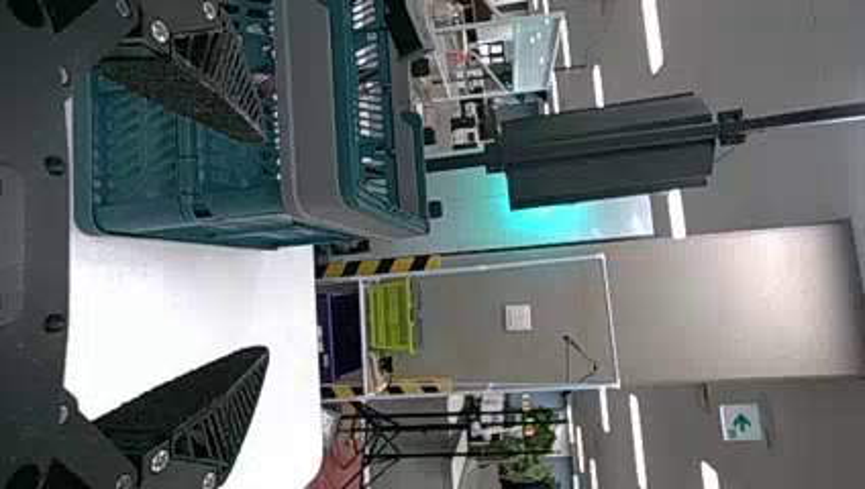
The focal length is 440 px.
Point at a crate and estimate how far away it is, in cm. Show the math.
Location: (392, 318)
Opposite edges: (389, 281), (394, 350)
Apparent span = √((394 − 389)² + (350 − 281)²) = 69 px
True span ≈ 31.7 cm
Distance from the camera = focal length × true span / apparent span = 440 × 31.7 / 69 = 202.1 cm
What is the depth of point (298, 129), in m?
0.334
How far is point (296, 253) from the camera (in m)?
0.715
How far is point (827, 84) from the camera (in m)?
2.187
